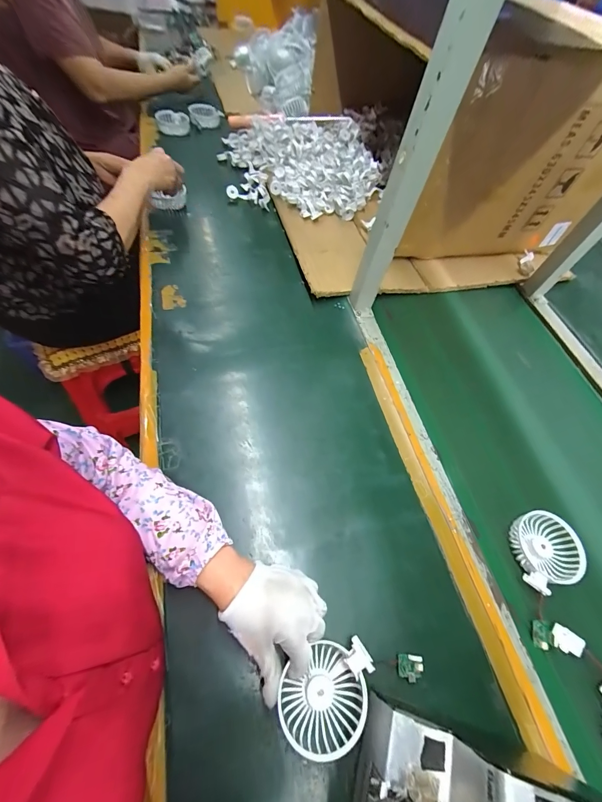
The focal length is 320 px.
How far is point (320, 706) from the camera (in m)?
0.323
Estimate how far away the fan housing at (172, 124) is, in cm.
88.4
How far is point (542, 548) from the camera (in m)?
0.433
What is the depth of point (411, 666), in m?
0.358
